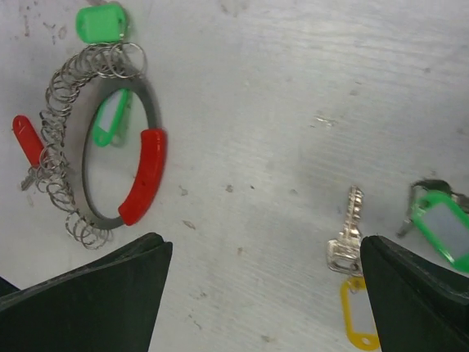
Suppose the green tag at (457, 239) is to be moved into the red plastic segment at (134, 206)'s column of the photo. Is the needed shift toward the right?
no
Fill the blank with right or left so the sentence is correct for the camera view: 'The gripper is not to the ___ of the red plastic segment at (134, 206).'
left
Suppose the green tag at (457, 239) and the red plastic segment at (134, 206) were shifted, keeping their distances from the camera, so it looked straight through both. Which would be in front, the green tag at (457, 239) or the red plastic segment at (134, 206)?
the green tag
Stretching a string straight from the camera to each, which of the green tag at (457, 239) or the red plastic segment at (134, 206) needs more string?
the red plastic segment
